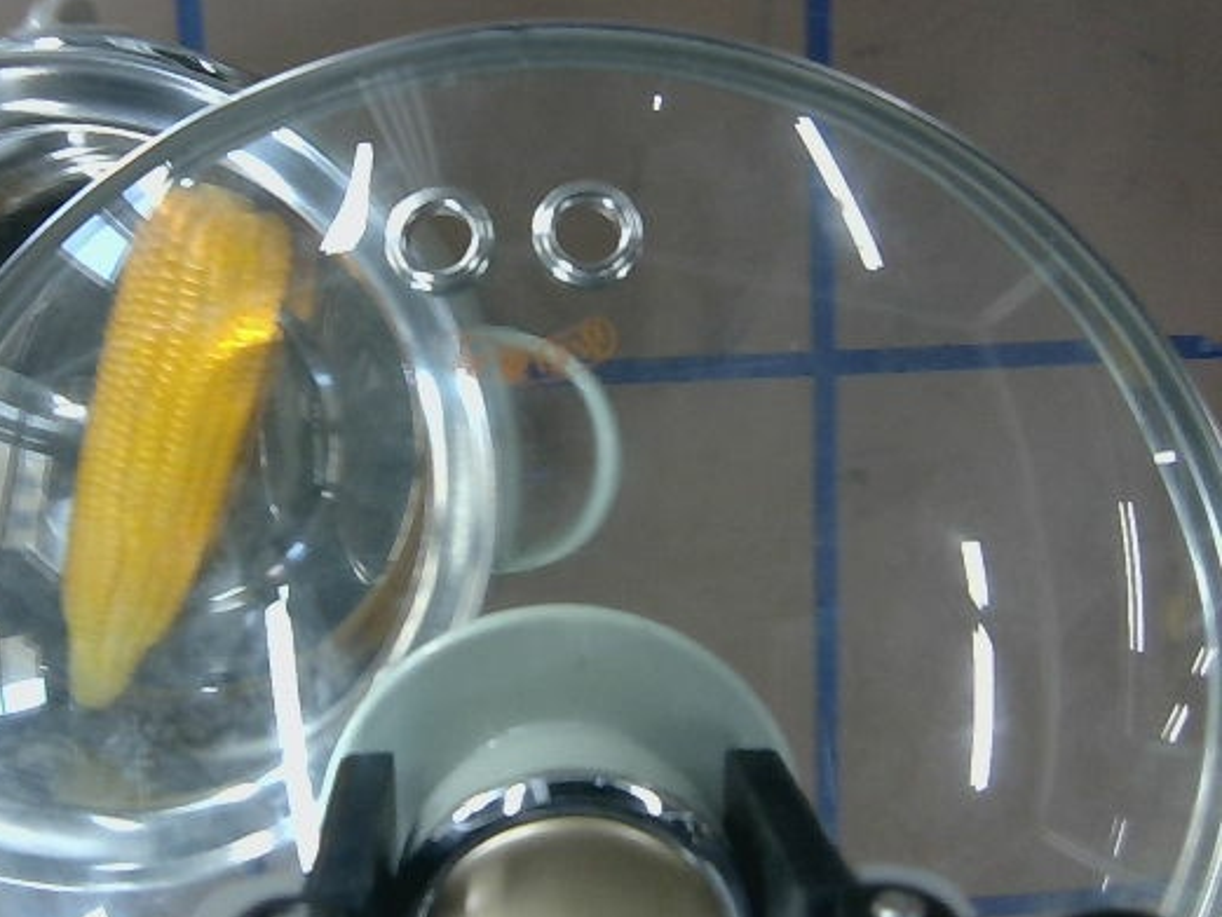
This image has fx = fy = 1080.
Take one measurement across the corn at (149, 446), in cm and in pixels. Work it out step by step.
Real size ~ 3.8 cm
Opposite edges: (87, 430), (234, 469)
Apparent size = sqrt((234 - 87)**2 + (469 - 430)**2) = 152 px
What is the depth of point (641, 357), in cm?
42.4
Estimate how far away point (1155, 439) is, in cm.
20.9
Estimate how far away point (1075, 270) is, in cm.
20.2
